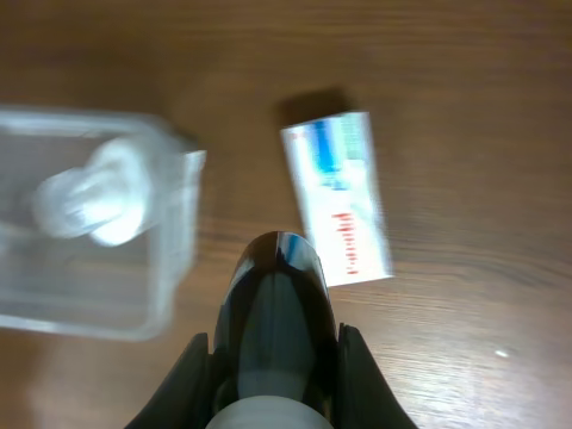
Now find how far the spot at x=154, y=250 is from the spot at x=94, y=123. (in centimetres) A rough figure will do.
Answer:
Roughly 12 centimetres in a straight line.
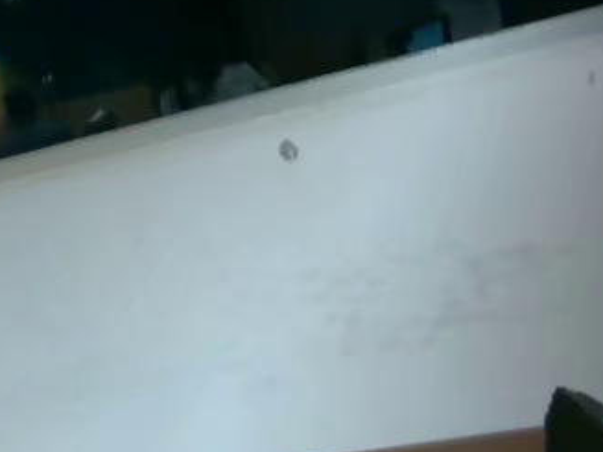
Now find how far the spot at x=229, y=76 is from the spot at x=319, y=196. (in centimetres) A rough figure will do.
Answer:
Roughly 15 centimetres in a straight line.
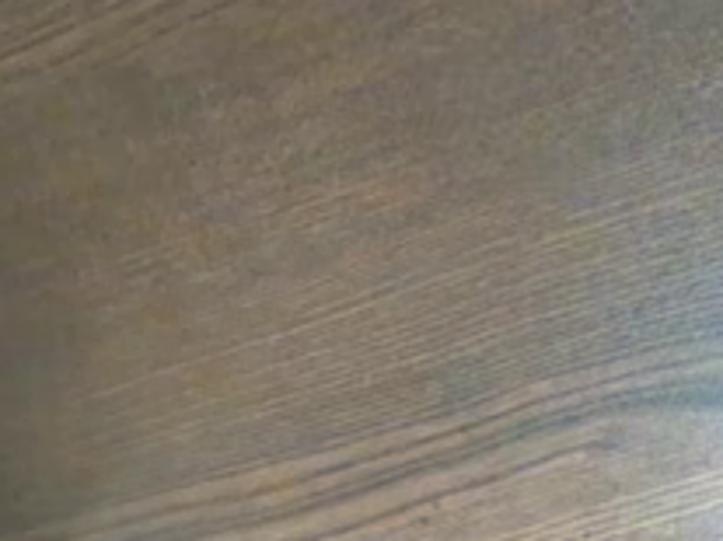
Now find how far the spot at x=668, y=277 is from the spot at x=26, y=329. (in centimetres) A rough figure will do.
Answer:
Roughly 20 centimetres in a straight line.
